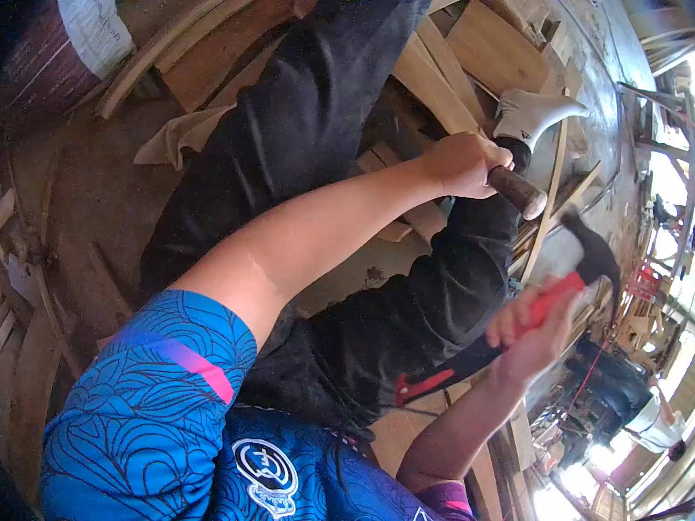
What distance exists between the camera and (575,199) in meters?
0.75

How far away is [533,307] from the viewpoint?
0.22 meters

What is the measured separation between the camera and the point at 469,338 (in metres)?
0.37

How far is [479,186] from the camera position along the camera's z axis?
0.28 meters

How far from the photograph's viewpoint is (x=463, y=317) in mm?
380

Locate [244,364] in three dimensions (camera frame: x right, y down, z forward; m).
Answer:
(-0.071, 0.071, 0.164)

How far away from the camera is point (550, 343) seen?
0.19m

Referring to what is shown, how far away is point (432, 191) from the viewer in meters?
0.30

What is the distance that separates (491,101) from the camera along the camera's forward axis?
47.8 centimetres

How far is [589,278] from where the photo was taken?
0.17m
